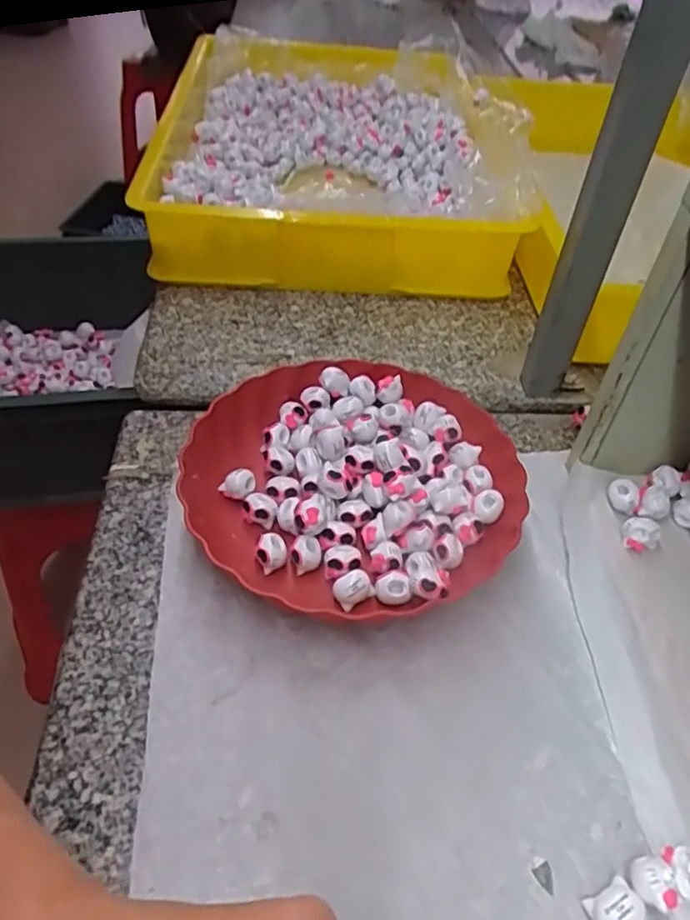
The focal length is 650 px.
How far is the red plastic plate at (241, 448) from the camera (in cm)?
49.1
